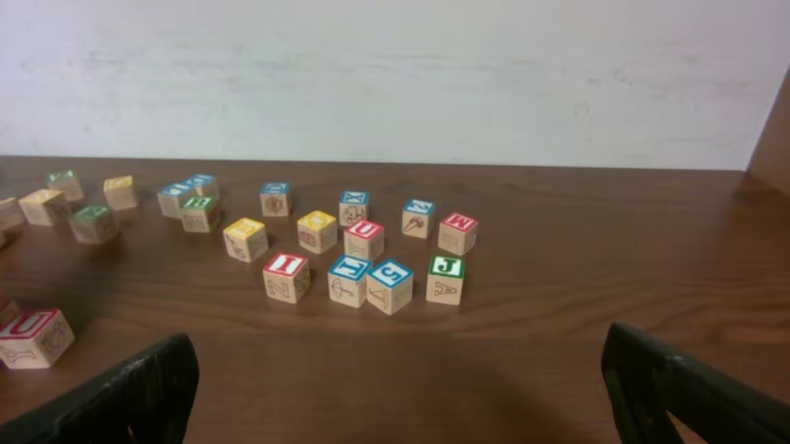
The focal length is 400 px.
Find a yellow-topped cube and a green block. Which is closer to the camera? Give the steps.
Yellow-topped cube: pixel (316, 226), depth ≈ 39.9 cm
Green block: pixel (448, 267), depth ≈ 34.5 cm
Depths: 34.5 < 39.9
Closer to the camera: green block
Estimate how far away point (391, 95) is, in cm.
57.2
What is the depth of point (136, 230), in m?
0.45
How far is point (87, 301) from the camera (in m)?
0.35
